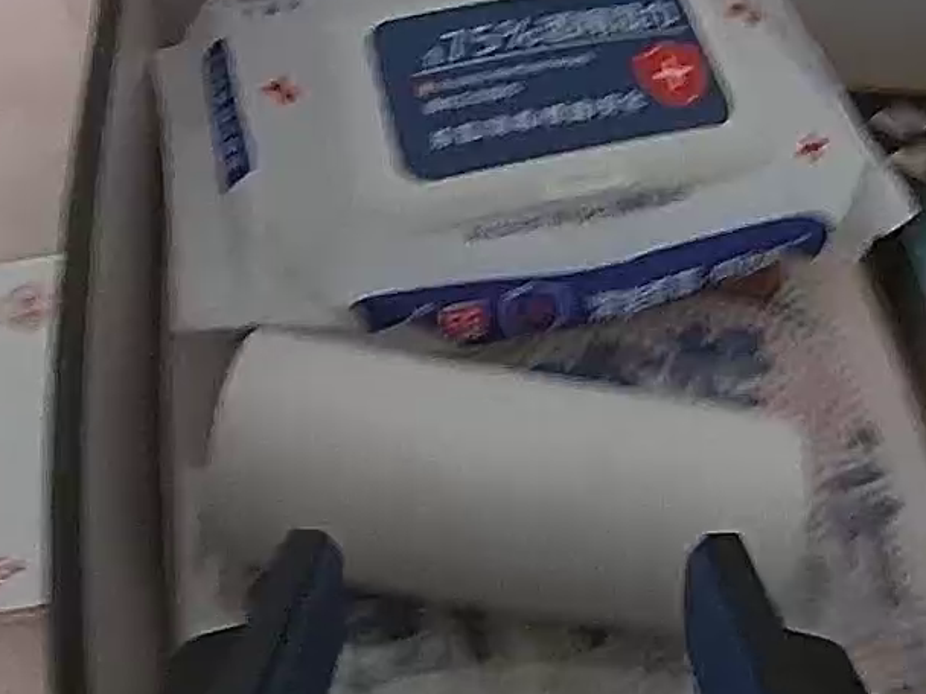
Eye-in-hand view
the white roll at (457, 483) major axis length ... 3.9 inches
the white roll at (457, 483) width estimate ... 1.6 inches
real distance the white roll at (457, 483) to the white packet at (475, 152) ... 2.9 inches
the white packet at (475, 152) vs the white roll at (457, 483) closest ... The white roll
